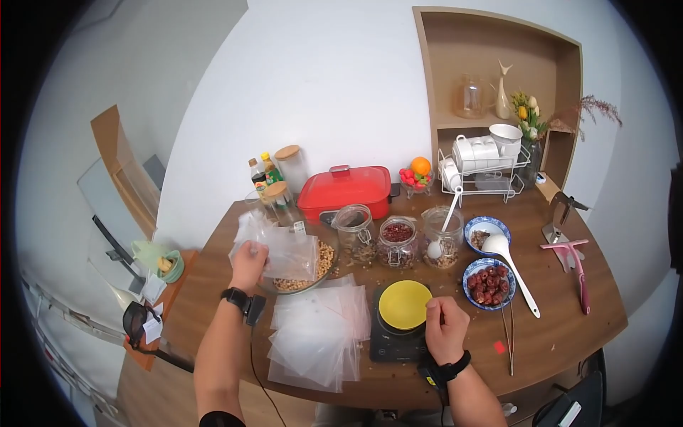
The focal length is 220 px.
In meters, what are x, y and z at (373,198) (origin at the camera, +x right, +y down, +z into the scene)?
(0.070, -0.061, 0.697)

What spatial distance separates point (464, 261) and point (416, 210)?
0.277 meters

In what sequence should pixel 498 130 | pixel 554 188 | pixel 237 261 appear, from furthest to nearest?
pixel 554 188
pixel 498 130
pixel 237 261

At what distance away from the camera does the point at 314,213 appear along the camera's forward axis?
2.443 ft

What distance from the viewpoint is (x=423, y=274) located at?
54.8 centimetres

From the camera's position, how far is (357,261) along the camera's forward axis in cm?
61.8

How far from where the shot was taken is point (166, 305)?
2.977 ft

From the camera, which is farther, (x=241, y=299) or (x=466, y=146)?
(x=466, y=146)

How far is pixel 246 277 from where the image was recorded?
41.5 cm

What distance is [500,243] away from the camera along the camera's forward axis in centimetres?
49.9

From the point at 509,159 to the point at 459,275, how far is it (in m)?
0.410

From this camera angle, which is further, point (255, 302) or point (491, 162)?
point (491, 162)

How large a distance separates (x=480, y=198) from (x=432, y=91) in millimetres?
423

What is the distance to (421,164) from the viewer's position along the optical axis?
0.731m

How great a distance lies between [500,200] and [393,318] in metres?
0.593

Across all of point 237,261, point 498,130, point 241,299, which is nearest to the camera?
point 241,299

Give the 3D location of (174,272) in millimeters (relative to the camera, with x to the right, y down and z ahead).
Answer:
(-1208, 371, 1099)

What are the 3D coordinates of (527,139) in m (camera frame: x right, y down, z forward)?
(0.631, -0.281, 0.558)

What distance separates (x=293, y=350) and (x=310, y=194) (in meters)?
0.512

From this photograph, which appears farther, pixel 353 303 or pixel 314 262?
pixel 314 262

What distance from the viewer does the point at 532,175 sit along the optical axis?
0.620 m

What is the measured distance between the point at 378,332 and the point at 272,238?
1.399ft

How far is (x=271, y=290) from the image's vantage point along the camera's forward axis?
57.2cm
